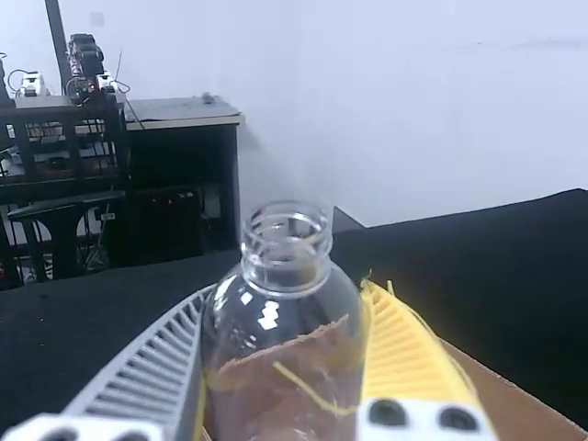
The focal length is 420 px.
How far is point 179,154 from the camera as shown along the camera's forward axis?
63.40 inches

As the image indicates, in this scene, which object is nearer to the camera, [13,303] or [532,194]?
[13,303]

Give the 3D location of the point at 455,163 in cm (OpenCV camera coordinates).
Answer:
(43.2, -13.2, 105.6)

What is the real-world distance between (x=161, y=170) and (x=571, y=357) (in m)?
1.461

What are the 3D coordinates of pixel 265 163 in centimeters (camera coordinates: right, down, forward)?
(-8.7, -24.1, 188.8)

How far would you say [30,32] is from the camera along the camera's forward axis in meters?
1.565

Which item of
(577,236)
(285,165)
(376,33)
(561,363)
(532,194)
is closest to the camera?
(561,363)

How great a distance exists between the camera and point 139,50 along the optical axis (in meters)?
1.655

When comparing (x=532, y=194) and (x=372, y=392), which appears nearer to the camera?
(x=372, y=392)

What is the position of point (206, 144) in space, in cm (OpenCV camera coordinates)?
(-31.1, -28.5, 166.0)

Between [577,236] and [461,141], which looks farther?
[461,141]

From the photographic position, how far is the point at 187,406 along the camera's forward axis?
0.087m

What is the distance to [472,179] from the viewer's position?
1015 mm

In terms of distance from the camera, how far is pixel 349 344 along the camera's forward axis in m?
0.101

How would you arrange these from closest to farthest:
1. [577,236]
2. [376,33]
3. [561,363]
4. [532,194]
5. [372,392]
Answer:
[372,392] → [561,363] → [577,236] → [532,194] → [376,33]

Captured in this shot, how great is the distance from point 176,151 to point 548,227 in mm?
1309

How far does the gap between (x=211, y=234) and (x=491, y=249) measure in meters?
1.548

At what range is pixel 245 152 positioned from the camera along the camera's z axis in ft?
6.094

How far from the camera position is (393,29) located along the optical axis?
1.191 m

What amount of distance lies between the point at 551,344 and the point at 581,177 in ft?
1.880

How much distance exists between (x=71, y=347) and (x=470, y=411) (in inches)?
13.84

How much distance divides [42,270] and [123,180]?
1.909ft

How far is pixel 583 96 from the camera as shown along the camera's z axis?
77.1 cm
